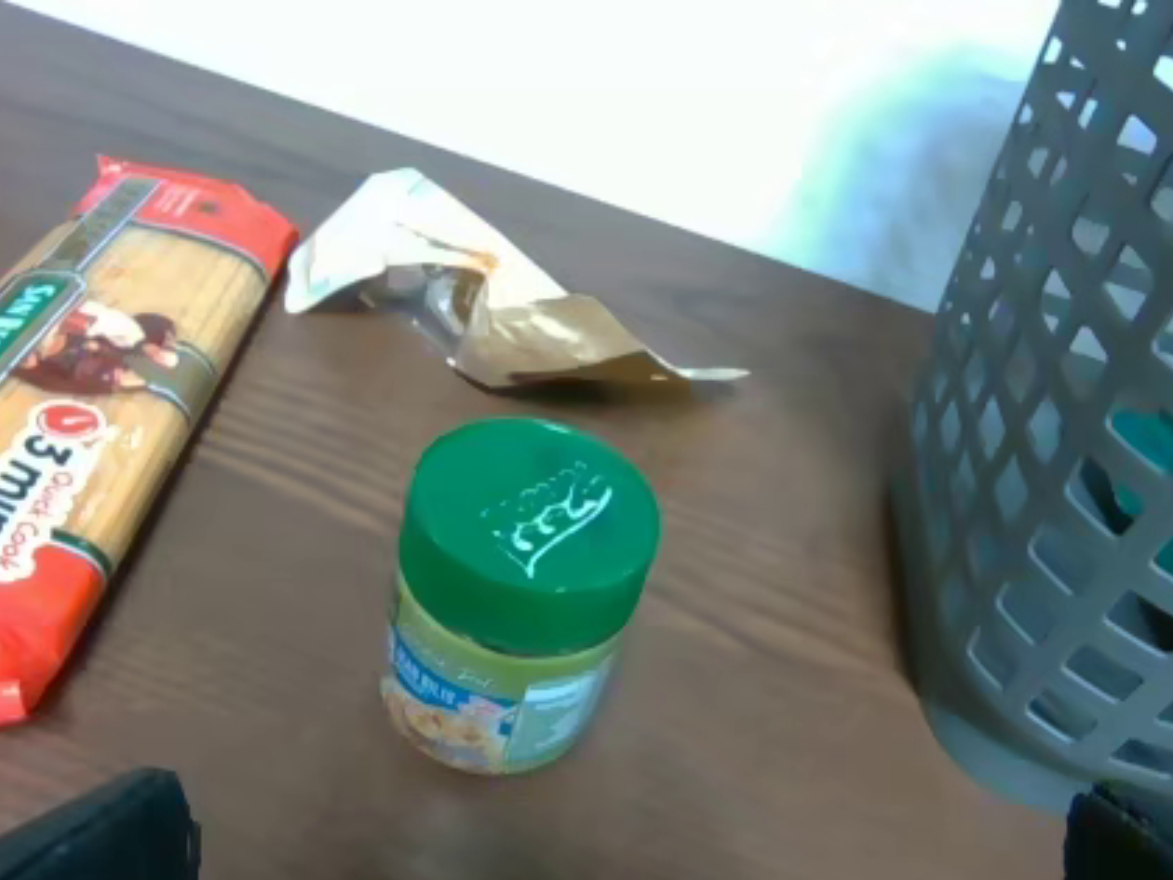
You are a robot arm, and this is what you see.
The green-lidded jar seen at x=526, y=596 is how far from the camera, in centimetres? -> 21.0 cm, roughly.
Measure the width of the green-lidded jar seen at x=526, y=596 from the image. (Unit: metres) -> Maybe 0.059 m.
